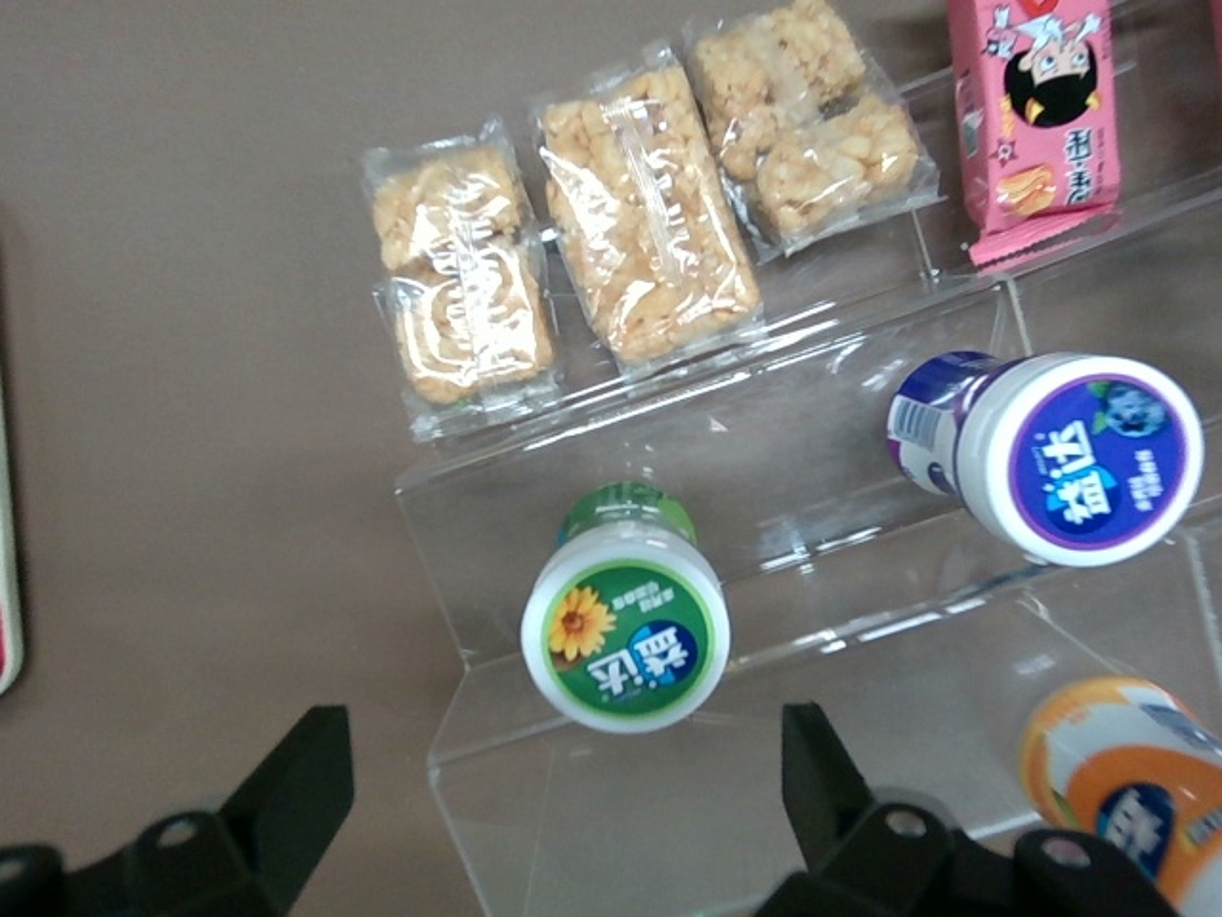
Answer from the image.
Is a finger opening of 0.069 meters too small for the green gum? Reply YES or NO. NO.
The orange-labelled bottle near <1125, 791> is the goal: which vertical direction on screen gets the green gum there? Down.
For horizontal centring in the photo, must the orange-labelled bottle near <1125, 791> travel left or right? Left.
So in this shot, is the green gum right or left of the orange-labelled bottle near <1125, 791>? Left.
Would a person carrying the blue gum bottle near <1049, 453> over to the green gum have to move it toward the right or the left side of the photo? Left.
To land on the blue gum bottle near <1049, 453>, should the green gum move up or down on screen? Up.
